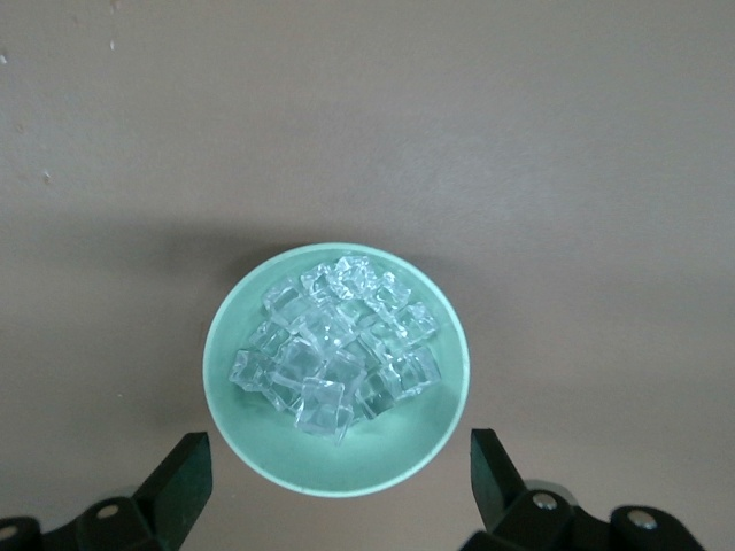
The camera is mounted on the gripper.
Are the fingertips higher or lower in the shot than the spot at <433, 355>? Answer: Lower.
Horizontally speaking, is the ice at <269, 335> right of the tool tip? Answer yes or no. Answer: No.
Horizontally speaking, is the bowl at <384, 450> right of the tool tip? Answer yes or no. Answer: Yes.
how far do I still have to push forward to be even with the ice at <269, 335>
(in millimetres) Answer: About 85 millimetres.
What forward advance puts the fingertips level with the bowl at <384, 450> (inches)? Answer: About 3.1 inches.
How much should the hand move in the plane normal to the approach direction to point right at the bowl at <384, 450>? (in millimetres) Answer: Right: 19 millimetres; down: 46 millimetres.
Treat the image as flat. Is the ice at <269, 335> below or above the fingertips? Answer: Above.
